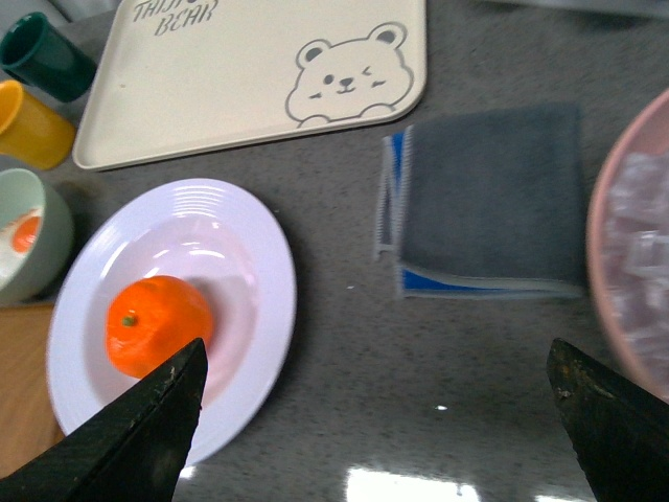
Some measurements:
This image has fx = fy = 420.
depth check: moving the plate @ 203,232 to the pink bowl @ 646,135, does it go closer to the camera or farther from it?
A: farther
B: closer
B
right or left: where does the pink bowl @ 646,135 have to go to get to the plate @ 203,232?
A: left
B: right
A
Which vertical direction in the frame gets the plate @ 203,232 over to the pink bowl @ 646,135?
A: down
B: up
B
